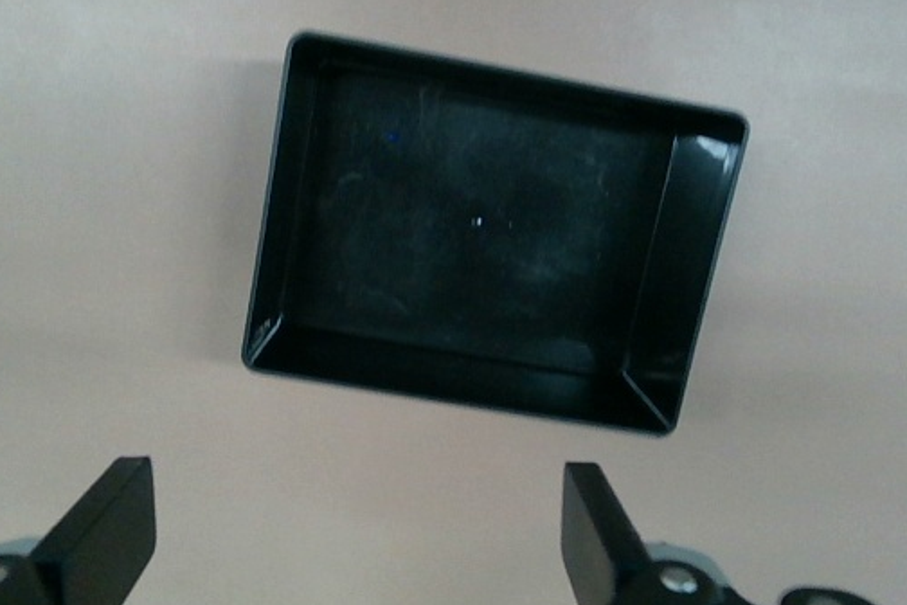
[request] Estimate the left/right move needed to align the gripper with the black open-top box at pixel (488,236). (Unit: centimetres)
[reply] Right: 8.0 centimeters
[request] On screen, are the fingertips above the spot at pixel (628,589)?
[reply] Yes
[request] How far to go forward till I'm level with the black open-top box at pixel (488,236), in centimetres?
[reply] 42.5 centimeters
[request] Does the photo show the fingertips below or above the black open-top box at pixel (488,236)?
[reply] Below
